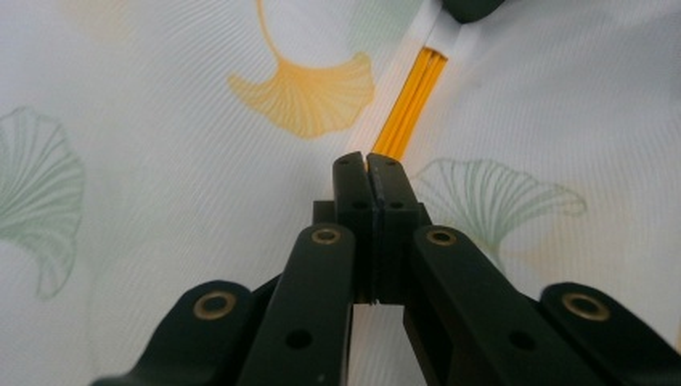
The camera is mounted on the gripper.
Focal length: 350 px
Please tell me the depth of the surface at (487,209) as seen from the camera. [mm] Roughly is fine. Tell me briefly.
About 121 mm.
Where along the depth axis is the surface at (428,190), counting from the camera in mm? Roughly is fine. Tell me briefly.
Its depth is about 119 mm.
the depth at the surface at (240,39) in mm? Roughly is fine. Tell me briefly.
127 mm.
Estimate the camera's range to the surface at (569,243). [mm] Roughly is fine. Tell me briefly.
Its depth is about 121 mm.
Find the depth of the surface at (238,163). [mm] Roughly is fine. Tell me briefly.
It's roughly 113 mm from the lens.
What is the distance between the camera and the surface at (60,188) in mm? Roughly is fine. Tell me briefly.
Roughly 103 mm.
